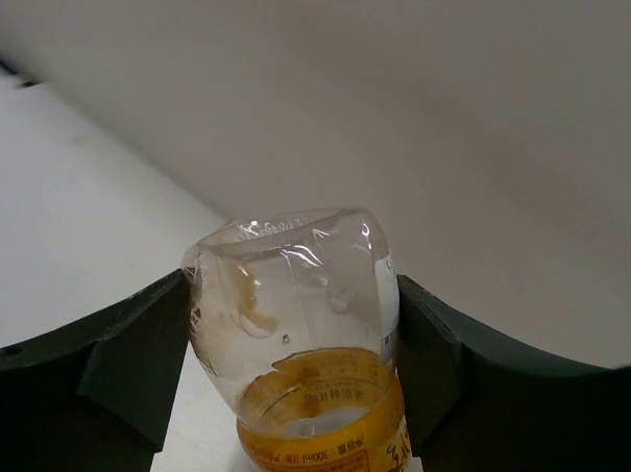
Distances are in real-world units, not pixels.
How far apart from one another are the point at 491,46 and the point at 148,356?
378 mm

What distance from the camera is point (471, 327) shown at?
0.094 meters

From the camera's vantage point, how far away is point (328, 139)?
0.500 m

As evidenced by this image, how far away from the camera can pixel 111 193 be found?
2.079 feet

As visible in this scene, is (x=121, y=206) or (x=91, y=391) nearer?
(x=91, y=391)

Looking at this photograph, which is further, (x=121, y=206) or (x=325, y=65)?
(x=121, y=206)

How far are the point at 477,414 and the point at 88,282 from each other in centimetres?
56.9

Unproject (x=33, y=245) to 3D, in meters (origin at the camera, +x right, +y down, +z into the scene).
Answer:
(-0.378, 0.013, 0.537)

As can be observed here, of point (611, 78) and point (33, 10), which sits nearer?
point (611, 78)

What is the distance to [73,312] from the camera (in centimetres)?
50.4

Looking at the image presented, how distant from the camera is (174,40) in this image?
519 mm

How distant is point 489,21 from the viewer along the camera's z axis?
35.0 cm

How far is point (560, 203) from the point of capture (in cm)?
41.0

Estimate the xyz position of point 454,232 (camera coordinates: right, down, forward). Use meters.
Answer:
(0.166, -0.004, 0.492)

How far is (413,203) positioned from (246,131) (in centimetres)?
24.3

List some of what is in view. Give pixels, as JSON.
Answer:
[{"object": "clear bottle", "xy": [314, 431]}]

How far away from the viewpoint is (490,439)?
67 millimetres

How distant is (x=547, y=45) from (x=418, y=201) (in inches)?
8.00
